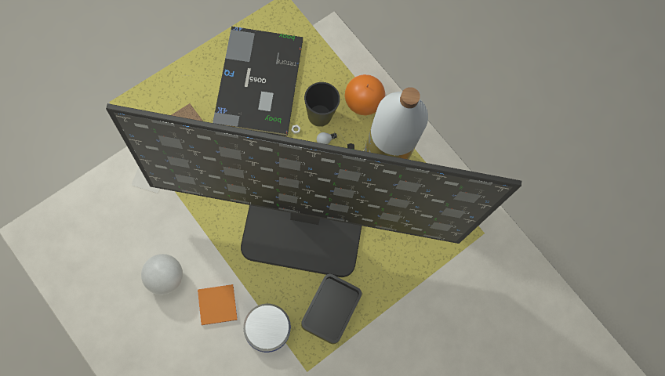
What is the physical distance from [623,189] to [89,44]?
1824mm

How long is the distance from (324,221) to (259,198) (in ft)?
0.612

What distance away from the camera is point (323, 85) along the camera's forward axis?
138.9cm

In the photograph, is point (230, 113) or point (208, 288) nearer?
point (208, 288)

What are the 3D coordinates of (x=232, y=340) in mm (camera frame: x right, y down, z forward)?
(-182, 278, 1309)

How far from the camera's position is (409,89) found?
1141 millimetres

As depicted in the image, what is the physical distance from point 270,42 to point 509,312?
717mm

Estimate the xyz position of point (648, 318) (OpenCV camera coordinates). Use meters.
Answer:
(0.984, 0.407, 2.240)

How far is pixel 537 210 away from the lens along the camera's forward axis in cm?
232.0

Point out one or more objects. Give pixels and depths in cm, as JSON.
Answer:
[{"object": "ball", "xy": [161, 274], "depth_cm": 126.3}, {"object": "bottle", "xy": [397, 124], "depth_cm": 118.0}, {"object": "book", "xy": [259, 81], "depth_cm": 145.1}, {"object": "cup", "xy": [321, 103], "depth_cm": 144.7}]

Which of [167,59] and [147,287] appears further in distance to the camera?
[167,59]

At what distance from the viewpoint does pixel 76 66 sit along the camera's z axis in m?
2.352

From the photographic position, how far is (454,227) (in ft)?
3.937

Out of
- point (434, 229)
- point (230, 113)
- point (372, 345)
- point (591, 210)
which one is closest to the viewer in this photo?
point (434, 229)

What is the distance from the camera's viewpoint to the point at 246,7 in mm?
2463

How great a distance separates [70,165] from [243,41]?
1.031 meters

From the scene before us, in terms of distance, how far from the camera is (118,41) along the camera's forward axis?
2.389 metres

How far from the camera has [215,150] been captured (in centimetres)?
103.4
